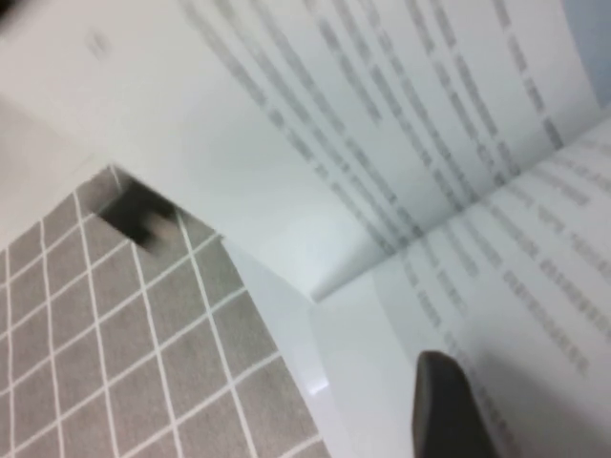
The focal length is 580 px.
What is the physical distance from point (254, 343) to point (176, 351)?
0.05 meters

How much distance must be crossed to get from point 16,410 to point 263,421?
0.20 m

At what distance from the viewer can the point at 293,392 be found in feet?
0.90

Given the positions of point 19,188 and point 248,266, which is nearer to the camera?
point 248,266

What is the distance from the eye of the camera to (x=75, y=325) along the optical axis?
383 mm

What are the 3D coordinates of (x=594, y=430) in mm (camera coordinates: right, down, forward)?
(59, 39, 119)

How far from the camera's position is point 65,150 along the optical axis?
47.6cm

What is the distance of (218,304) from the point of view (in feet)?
1.06

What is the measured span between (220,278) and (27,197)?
232 mm

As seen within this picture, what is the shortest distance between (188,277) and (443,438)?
0.28 m

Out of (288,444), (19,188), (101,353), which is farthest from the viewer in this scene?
(19,188)

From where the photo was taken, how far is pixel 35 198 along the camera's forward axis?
472mm

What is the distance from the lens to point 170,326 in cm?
33.6

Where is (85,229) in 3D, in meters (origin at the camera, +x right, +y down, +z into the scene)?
(-0.160, -0.009, 0.426)

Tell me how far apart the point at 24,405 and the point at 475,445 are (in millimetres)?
367

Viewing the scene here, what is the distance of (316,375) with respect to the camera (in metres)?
0.26

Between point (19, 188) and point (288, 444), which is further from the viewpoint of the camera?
point (19, 188)

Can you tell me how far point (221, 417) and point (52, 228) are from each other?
24.2cm

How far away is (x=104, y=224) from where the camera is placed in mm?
416

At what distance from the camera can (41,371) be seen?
15.03 inches

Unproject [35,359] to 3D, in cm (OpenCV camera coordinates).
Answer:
(-17.9, 7.9, 39.1)

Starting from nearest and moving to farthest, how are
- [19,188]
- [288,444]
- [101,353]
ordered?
[288,444]
[101,353]
[19,188]

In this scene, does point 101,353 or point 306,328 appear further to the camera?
point 101,353
